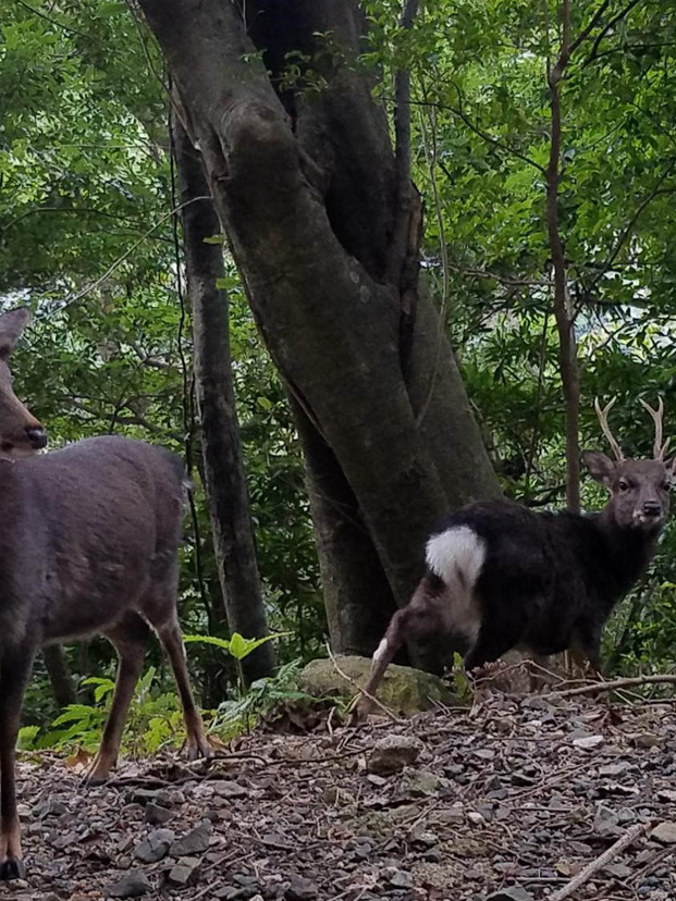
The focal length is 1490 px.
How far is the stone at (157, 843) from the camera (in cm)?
385.9
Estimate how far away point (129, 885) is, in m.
3.604
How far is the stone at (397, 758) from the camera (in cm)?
441.0
